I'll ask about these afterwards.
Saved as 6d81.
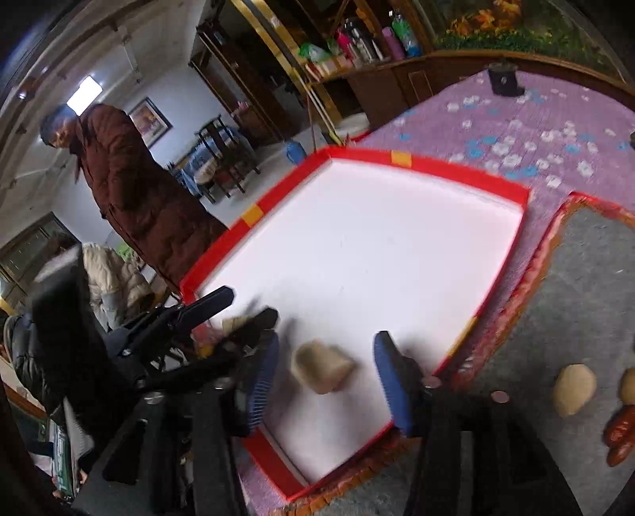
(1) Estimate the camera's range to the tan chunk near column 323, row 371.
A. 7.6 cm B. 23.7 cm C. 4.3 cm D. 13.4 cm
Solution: D
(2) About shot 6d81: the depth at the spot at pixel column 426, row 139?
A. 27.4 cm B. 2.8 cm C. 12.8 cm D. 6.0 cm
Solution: A
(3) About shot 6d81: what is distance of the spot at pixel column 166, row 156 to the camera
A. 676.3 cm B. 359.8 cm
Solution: B
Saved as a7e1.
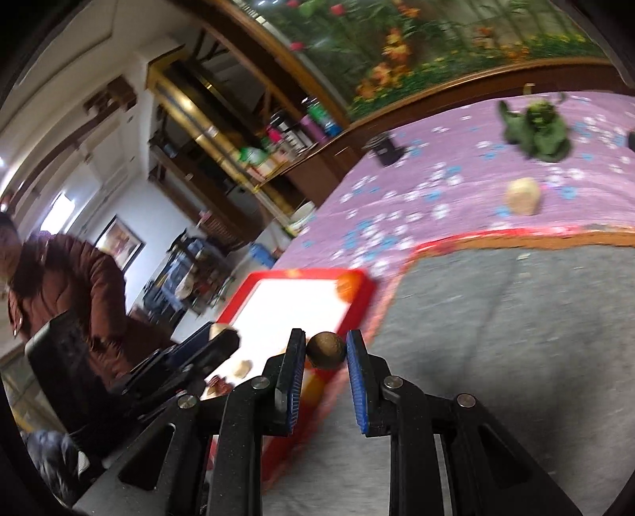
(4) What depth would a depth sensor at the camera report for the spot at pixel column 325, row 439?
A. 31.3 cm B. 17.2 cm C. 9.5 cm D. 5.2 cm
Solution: B
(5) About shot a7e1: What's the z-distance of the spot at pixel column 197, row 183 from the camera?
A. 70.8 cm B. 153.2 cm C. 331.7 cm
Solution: C
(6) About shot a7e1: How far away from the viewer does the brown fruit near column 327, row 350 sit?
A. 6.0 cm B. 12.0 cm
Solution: B
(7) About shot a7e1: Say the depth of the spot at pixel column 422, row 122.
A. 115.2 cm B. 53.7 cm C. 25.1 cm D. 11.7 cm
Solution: B
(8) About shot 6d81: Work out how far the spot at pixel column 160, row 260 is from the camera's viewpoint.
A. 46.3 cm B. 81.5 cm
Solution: B
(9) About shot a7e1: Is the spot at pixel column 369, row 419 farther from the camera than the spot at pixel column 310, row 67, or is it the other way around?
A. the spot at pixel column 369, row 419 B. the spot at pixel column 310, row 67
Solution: B
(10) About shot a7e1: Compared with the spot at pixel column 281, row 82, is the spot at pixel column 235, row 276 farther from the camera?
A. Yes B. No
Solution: A
